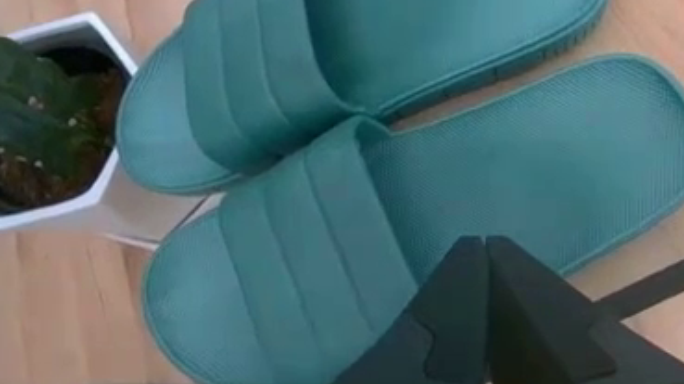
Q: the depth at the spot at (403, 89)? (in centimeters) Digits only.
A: 28.3
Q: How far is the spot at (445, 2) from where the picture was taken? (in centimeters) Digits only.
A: 28.6
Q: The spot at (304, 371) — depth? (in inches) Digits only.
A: 9.4
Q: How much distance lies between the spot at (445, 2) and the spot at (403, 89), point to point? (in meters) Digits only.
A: 0.050
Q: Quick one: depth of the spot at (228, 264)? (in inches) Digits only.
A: 10.8
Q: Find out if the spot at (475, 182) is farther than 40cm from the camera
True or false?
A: False
